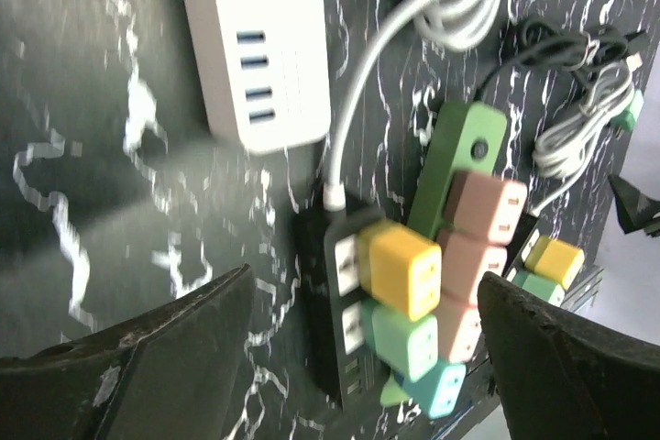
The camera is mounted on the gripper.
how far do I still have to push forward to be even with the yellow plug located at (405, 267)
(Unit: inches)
1.3 in
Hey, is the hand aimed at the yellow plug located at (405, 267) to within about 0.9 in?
no
